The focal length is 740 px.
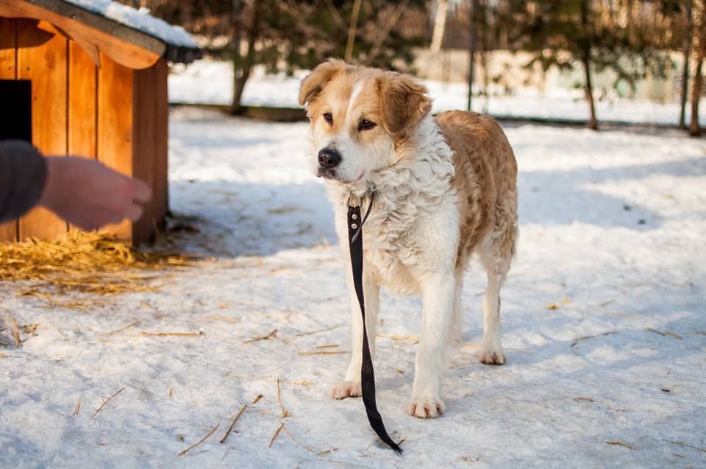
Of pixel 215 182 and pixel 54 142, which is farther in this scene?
pixel 215 182

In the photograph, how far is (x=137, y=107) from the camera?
247 inches

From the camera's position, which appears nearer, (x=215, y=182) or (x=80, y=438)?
(x=80, y=438)

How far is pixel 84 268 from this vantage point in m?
5.68

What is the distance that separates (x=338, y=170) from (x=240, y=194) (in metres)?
5.66

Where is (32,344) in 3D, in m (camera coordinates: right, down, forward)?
(-1.75, 0.60, 4.02)

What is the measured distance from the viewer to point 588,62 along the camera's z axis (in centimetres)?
1441

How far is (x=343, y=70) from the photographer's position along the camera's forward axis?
373cm

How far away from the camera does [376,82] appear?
3631mm

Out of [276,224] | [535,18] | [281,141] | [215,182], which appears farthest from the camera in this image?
[535,18]

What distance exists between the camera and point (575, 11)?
13.9m

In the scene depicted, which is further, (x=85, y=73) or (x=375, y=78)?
(x=85, y=73)

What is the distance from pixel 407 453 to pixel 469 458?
0.83ft

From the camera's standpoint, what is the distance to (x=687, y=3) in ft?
43.0

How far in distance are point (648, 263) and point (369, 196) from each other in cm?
387

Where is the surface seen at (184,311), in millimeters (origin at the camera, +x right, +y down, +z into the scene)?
(-1114, 512, 4879)

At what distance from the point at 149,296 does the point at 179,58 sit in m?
2.09

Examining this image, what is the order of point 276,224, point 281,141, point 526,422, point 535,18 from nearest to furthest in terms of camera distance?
point 526,422 → point 276,224 → point 281,141 → point 535,18

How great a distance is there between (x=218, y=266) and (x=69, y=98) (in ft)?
6.10

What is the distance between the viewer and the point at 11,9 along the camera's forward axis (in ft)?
17.8

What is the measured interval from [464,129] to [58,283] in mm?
3083

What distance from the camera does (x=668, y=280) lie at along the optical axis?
6.04m

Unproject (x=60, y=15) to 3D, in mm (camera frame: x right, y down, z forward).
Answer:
(-2190, -1642, 5512)
